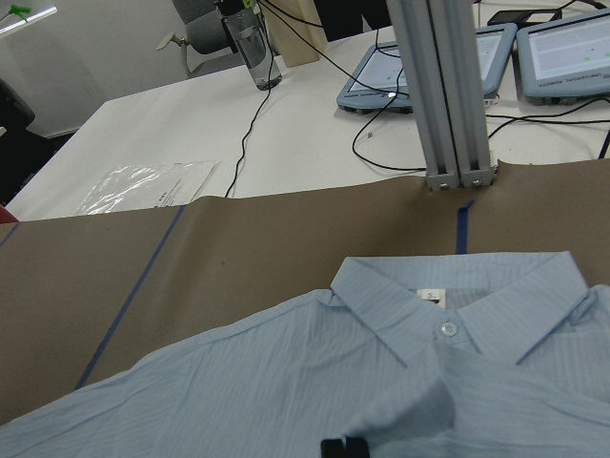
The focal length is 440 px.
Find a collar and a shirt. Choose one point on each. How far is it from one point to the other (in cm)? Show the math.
Collar: pixel (535, 288), depth ≈ 36.8 cm
Shirt: pixel (358, 357), depth ≈ 38.6 cm
Offset across the image ≈ 15.8 cm
Depth offset = 38.6 - 36.8 = 1.8 cm
Total distance = √(offset across the image² + depth offset²) = √(15.8² + 1.8²) = 15.9 cm
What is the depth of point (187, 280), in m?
0.543
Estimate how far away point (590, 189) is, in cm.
41.7
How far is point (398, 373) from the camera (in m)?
0.363
